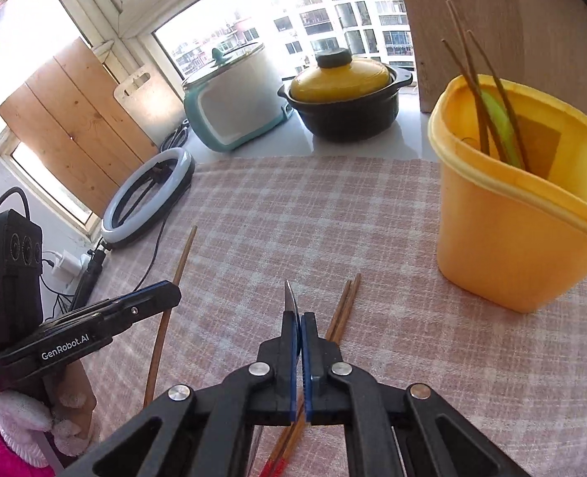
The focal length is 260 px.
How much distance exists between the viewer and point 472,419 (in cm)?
11.9

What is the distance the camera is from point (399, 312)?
193 mm

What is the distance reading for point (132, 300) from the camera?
0.145 meters

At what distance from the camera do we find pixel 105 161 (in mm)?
470

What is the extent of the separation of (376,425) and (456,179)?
0.113 meters

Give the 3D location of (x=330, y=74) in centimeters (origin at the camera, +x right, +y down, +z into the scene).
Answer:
(4.7, -21.3, 28.0)

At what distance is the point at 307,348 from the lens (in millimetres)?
91

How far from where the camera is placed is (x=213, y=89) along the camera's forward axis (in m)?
0.337

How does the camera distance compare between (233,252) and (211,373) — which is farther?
(233,252)

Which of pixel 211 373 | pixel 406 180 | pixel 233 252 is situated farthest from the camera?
pixel 233 252

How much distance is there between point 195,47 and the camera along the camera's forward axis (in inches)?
20.27

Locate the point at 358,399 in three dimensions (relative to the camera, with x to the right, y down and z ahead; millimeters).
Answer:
(19, 46, 61)

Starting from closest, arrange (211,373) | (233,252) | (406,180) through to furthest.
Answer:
1. (211,373)
2. (406,180)
3. (233,252)

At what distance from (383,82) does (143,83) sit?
59.6 centimetres

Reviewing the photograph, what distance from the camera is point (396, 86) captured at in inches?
10.28

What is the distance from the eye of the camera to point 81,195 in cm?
43.1

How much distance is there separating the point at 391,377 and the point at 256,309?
14.1 centimetres

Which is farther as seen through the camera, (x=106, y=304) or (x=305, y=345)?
(x=106, y=304)

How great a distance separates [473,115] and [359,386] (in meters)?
0.188

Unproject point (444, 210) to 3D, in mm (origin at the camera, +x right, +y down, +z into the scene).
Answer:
(98, -19, 146)

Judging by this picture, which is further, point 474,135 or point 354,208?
point 354,208

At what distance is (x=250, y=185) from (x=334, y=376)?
31.6 cm

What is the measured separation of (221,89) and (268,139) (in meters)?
0.122
